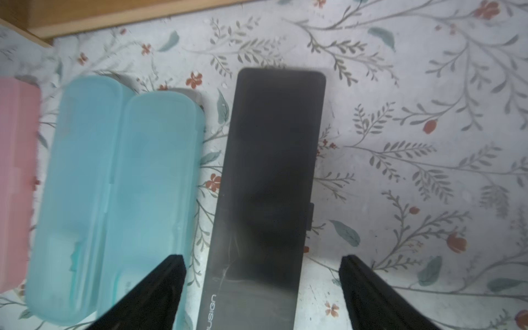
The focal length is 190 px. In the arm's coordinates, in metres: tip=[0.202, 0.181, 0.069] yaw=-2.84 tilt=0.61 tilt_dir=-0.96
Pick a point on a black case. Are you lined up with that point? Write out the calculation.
Black case: at (263, 218)
Where the gripper would land if lowered vertically: (274, 243)
Error right in the picture ≈ -0.008 m
Error up in the picture ≈ 0.017 m
Picture right, in the arm's axes = (cos(yaw), sin(yaw)) = (cos(-2.84), sin(-2.84)) = (-0.955, -0.297)
Picture up, in the arm's axes = (-sin(yaw), cos(yaw)) = (0.297, -0.955)
Move = error right × picture right + error up × picture up = -0.008 × (-0.955, -0.297) + 0.017 × (0.297, -0.955) = (0.013, -0.014) m
Goal = tip + move = (0.202, 0.181) + (0.013, -0.014) = (0.215, 0.167) m
Distance to move = √(0.013² + (-0.014)²) = 0.019 m
Lined up (within 0.02 m)? 0.019 < 0.02, so yes
